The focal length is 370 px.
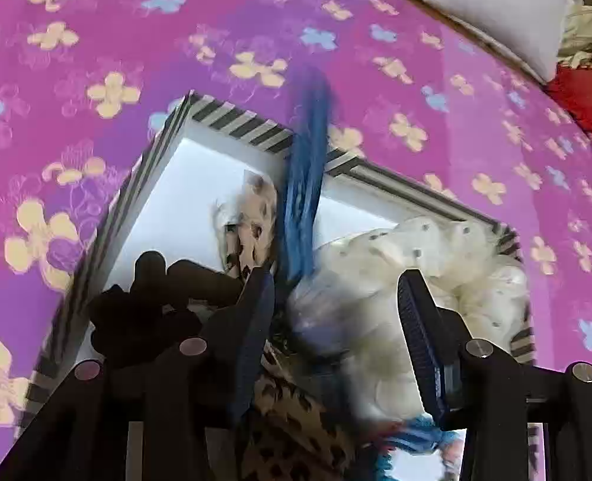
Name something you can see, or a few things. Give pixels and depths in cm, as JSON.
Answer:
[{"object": "striped-rim white box", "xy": [228, 123], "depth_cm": 18.6}]

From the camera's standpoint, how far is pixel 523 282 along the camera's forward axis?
0.610 ft

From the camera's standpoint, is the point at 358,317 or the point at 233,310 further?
the point at 358,317

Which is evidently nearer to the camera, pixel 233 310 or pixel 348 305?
pixel 233 310

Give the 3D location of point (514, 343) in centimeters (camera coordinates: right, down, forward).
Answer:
(12.7, 6.6, 18.4)

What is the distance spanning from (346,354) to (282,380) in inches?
1.51

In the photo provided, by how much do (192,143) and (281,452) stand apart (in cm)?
16.5

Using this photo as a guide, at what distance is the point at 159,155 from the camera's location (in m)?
0.168

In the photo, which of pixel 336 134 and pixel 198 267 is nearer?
pixel 198 267

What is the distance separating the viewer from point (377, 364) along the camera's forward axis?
0.156m

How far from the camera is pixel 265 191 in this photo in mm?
184

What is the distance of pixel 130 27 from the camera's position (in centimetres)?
23.5

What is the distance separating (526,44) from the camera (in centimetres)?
60.8

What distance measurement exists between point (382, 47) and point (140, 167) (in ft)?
1.036

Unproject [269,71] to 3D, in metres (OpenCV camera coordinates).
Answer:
(-0.023, -0.130, 0.262)

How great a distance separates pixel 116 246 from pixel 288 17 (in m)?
0.287

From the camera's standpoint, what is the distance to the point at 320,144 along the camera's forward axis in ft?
0.609

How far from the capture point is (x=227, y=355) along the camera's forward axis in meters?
0.082
